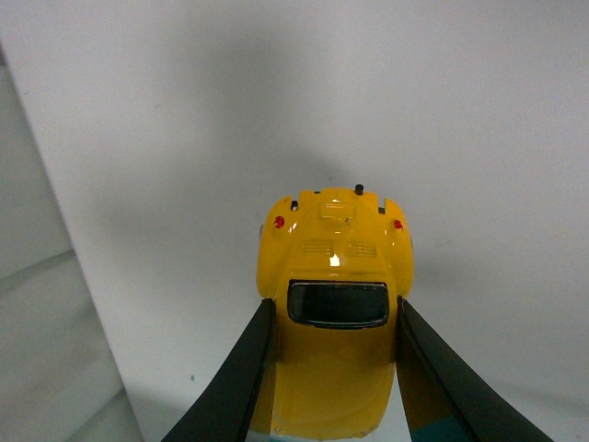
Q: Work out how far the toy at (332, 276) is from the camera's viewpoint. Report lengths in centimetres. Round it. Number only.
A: 9
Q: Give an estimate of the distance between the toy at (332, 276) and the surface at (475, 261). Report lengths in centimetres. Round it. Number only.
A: 11
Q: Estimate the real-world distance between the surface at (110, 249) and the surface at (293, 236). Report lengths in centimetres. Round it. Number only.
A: 20
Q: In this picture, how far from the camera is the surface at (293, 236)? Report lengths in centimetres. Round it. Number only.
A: 10
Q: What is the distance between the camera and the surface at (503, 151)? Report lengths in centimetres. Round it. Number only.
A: 15
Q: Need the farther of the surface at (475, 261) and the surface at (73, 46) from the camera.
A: surface at (73, 46)
